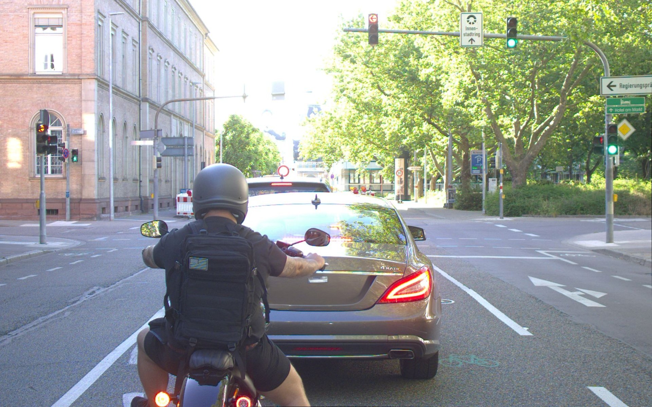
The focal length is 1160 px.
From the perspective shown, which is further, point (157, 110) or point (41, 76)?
point (157, 110)

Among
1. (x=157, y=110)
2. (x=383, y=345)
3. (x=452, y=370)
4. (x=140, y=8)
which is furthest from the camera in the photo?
(x=157, y=110)

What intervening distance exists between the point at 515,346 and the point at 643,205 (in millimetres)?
42656

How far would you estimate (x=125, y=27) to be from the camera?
53.6 meters

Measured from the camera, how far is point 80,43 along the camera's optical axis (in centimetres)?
4831

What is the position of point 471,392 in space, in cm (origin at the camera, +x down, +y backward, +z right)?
(141, -850, 108)

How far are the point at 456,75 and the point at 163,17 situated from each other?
53.2 ft

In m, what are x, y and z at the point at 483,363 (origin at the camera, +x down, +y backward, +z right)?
(1.39, -9.90, 1.36)

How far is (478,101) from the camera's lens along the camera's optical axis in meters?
55.6

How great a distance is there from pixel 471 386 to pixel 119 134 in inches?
1739

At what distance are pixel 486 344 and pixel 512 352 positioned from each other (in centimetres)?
57

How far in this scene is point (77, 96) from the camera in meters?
48.3

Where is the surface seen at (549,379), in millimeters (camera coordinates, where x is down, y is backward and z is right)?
(1420, -9214, 1790)

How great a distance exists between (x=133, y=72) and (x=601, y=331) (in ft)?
153

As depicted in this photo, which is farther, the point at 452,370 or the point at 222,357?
the point at 452,370

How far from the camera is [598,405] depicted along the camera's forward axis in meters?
8.13

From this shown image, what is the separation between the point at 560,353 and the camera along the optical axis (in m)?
10.6

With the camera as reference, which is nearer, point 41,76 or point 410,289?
point 410,289

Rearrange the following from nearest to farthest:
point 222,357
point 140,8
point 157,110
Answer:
point 222,357 → point 140,8 → point 157,110

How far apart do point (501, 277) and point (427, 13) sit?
34550 mm

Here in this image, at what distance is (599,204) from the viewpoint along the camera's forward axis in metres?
52.2

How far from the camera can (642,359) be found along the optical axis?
1031cm

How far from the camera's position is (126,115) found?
53332mm
